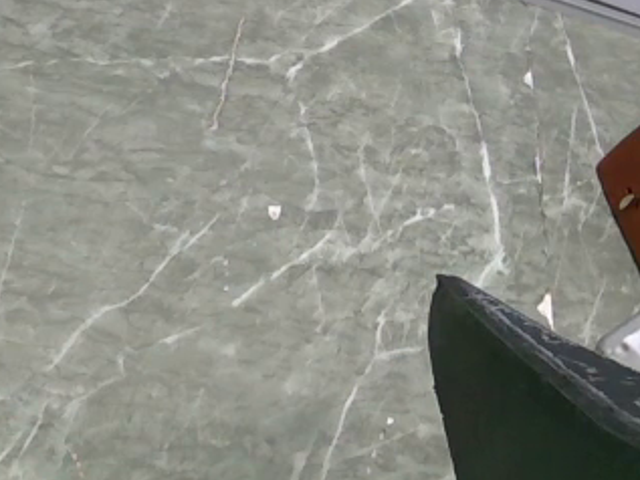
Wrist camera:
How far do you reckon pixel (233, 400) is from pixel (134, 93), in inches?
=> 7.9 inches.
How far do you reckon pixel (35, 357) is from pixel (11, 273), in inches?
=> 1.9 inches.
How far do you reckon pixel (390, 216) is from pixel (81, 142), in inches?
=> 7.6 inches.
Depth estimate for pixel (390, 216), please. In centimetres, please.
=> 49.8 centimetres.
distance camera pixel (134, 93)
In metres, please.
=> 0.480 metres.
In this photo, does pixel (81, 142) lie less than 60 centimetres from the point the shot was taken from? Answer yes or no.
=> Yes.
